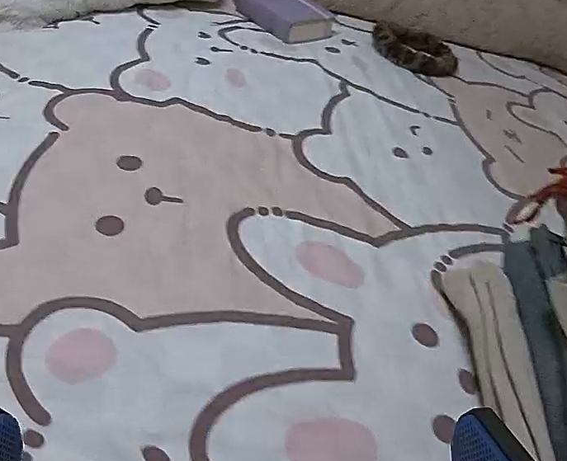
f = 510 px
the spot at (243, 39) z distance from camera (cm): 72
the spot at (431, 221) z distance from camera (cm): 51
the spot at (106, 177) z distance from camera (cm): 44
the spot at (165, 302) z distance from camera (cm): 36
